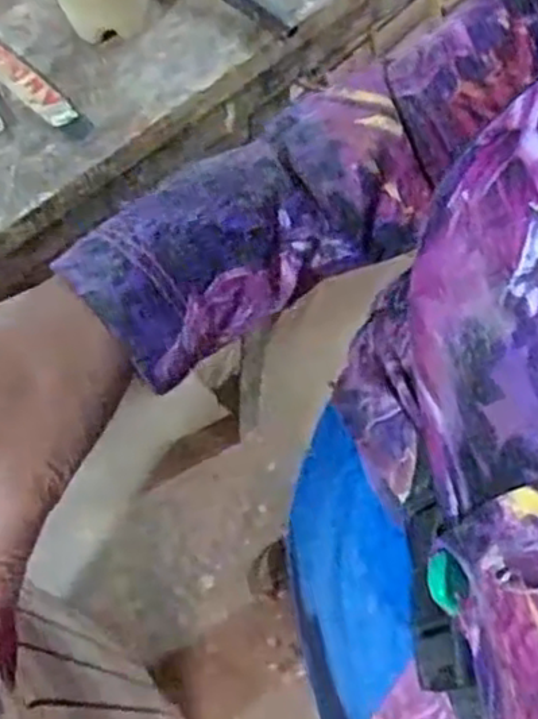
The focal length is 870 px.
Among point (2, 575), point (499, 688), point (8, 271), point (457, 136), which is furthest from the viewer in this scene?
point (8, 271)

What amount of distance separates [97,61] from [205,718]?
33.59 inches

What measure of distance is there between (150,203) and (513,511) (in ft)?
0.574

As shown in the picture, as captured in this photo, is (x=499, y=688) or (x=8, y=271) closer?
(x=499, y=688)

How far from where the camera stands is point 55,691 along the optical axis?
1.076m

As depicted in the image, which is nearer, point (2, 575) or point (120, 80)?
point (2, 575)

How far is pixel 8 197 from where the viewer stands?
1.534ft

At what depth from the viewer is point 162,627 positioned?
45.09 inches

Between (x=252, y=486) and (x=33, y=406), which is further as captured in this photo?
(x=252, y=486)

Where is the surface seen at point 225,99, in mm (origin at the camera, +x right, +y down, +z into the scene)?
(-27, -161, 523)

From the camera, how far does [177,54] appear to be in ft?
1.686

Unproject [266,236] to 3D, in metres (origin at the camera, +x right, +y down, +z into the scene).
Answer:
(-0.001, -0.042, 0.296)

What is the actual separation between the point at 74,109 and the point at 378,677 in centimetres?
35.6

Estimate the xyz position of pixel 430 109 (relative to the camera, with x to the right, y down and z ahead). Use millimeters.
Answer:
(59, -91, 307)

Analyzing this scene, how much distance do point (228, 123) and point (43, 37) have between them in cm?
12.5

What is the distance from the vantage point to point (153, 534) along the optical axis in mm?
1183

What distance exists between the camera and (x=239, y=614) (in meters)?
1.170

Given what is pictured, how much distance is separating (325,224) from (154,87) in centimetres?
24.5

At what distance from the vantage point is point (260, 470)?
1.228 meters

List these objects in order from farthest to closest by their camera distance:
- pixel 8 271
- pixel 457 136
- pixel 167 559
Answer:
pixel 167 559
pixel 8 271
pixel 457 136

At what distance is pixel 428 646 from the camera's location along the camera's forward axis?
26.3 cm

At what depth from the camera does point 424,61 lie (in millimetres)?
313

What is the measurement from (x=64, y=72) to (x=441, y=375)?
1.230ft
